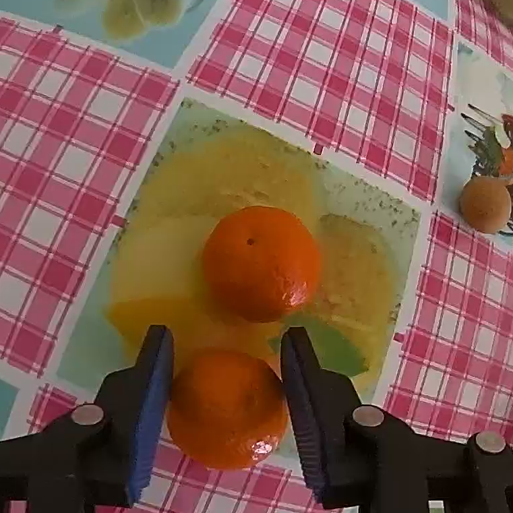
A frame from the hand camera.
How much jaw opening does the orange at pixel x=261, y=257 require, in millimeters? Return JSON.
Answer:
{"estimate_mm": 35}
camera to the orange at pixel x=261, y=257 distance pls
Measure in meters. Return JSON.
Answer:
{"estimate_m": 0.119}
